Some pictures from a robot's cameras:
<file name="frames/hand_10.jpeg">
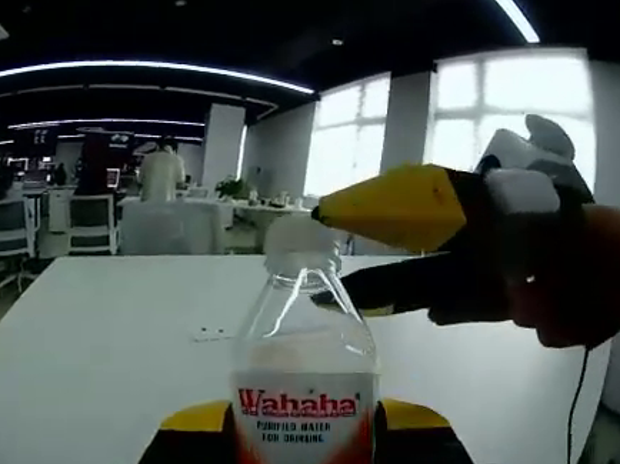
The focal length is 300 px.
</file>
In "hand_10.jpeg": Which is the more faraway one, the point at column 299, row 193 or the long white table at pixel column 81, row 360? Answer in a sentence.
The point at column 299, row 193, it's more distant.
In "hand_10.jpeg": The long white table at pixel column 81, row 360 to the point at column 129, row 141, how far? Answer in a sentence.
It comes to 3301 millimeters.
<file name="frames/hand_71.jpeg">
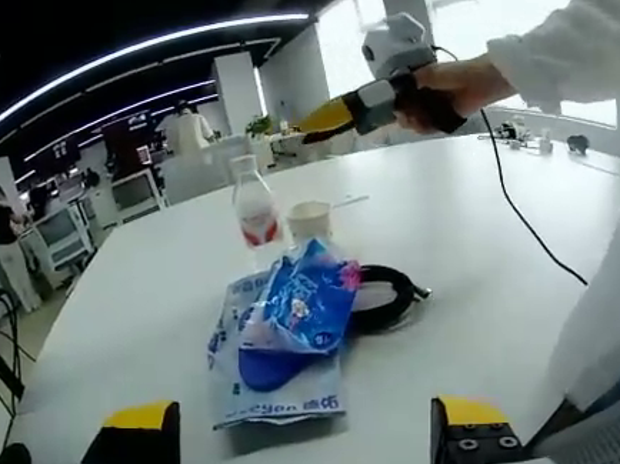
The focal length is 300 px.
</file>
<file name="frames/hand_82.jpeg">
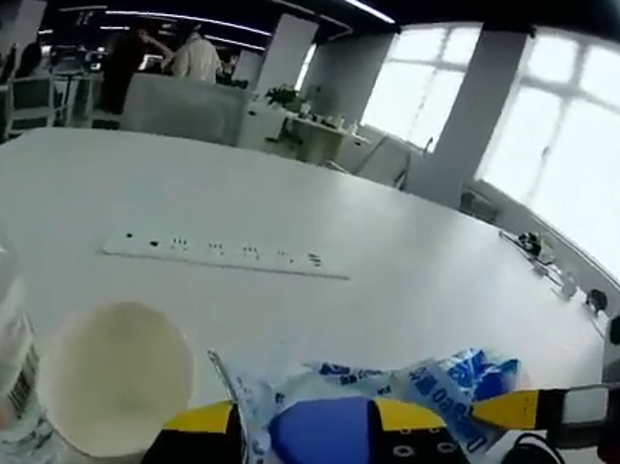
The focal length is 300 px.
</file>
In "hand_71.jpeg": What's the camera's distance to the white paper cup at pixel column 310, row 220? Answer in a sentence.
Its depth is about 397 millimeters.
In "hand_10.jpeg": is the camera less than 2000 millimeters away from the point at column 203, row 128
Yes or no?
no
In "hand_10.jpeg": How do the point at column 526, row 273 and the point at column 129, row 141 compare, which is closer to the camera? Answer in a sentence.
It's the point at column 526, row 273.
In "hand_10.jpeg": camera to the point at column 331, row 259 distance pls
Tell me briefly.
Approximately 114 millimeters.
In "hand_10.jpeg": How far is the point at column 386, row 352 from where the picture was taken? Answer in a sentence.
It's about 547 millimeters away.
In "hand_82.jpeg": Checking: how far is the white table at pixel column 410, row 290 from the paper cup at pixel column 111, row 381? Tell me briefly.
Somewhere around 383 millimeters.
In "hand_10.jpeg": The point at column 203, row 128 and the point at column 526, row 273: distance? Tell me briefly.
Approximately 6634 millimeters.
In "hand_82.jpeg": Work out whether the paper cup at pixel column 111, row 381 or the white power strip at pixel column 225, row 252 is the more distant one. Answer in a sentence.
The white power strip is further away.
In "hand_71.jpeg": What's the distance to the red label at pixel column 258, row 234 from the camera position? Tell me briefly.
Approximately 380 millimeters.
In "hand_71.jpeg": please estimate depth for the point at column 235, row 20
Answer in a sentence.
That's 3508 millimeters.
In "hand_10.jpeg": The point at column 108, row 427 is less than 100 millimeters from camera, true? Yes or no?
no
